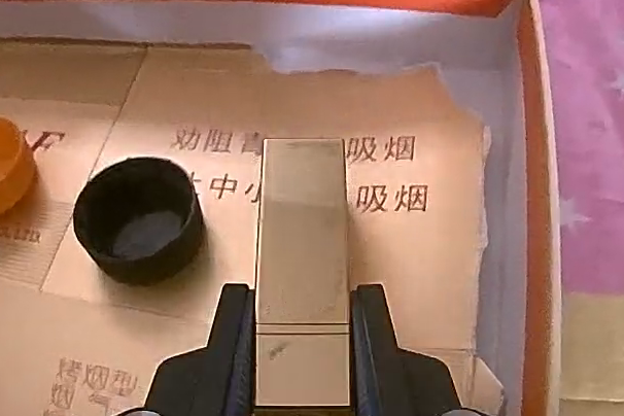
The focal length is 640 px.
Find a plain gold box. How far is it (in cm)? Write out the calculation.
Pixel: (305, 258)
Opposite edges: (254, 274), (349, 274)
Size in the image = 349 − 254 = 95 px
Physical size ≈ 1.8 cm
Depth = focal length × physical size / size in the image = 640 × 1.8 / 95 = 12.1 cm
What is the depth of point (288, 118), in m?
0.17
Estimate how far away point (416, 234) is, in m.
0.14
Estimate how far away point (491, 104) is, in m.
0.16
